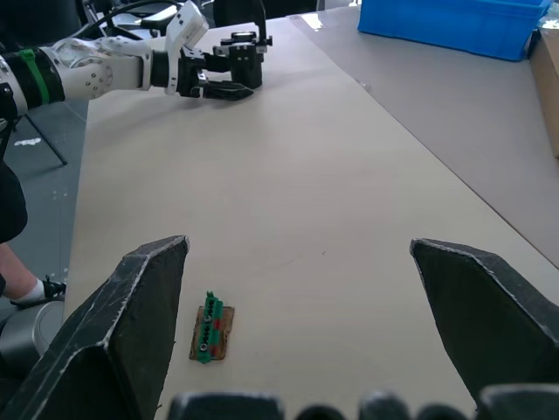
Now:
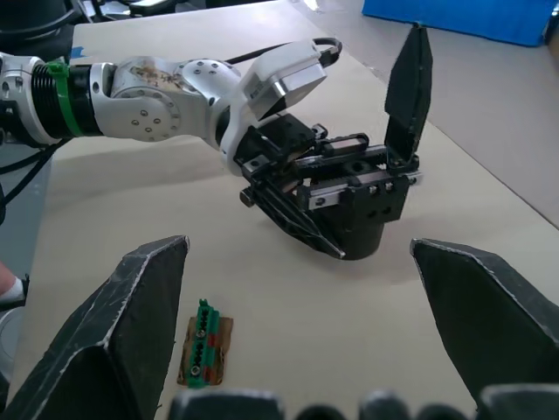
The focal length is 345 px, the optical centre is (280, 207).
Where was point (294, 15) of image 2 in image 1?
[293, 32]
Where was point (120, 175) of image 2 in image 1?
[138, 186]
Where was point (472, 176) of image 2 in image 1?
[447, 184]
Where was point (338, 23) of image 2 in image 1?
[335, 39]
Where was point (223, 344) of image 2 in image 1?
[226, 327]
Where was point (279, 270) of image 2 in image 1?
[274, 268]
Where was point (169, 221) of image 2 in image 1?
[180, 226]
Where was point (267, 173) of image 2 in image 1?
moved
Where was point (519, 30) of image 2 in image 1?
[502, 45]
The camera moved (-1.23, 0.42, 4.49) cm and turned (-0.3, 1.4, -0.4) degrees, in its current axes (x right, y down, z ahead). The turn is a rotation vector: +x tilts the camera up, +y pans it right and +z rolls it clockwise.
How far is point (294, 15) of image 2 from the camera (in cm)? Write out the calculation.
Match in image 1: (293, 32)
Lens distortion: small
With the camera's turn undone = (293, 32) rotated by (0.3, -1.4, 0.4) degrees = (286, 30)
Parallax in y = 30 - 15 = 15 px
Pixels from centre = 30 - 207 = -177 px
Depth = (focal length · move down - pixels from centre · move ahead) / parallax = (345 · 0.42 - (-177) · 4.49) / 15 = (144.9 - (-794.73)) / 15 = 939.63 / 15 = 62.6 cm
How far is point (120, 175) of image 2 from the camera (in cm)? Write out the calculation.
Match in image 1: (138, 186)
Lens distortion: small
With the camera's turn undone = (138, 186) rotated by (0.3, -1.4, 0.4) degrees = (128, 183)
Parallax in x = 128 - 120 = 8 px, too small to triangulate
Estimated depth ≈ 32.1 cm
